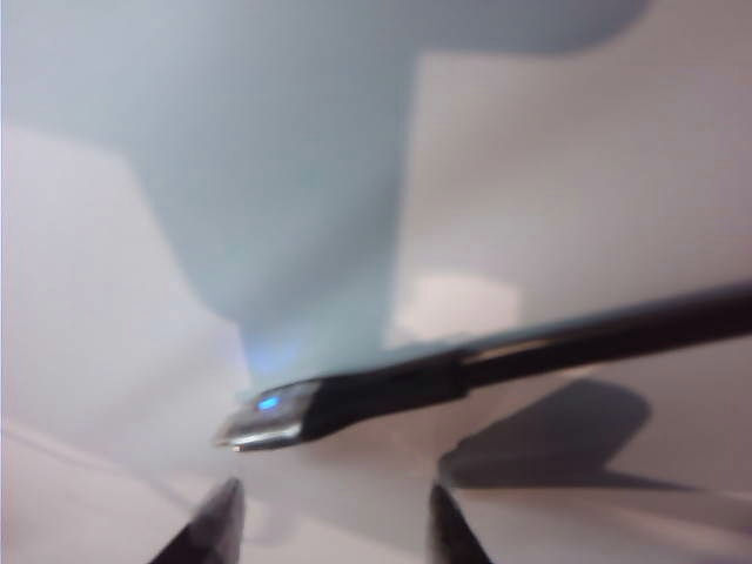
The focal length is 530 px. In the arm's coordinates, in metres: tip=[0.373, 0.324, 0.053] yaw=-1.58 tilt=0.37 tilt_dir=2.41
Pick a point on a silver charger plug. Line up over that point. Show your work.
Silver charger plug: pixel (268, 418)
Going straight down, the gripper lands at: (351, 433)
Error right in the picture ~ -0.014 m
Error up in the picture ~ 0.007 m
Picture right, in the arm's axes = (cos(yaw), sin(yaw)) = (cos(-1.58), sin(-1.58)) = (-0.009, -1.000)
Picture up, in the arm's axes = (-sin(yaw), cos(yaw)) = (1.000, -0.009)
Move = error right * picture right + error up * picture up = -0.014 * (-0.009, -1.000) + 0.007 * (1.000, -0.009) = (0.007, 0.014) m
Goal = tip + move = (0.373, 0.324) + (0.007, 0.014) = (0.380, 0.338) m
Distance to move = sqrt(0.007**2 + 0.014**2) = 0.016 m
Lined up to begin with (within 0.02 m)? 0.016 < 0.02, so yes
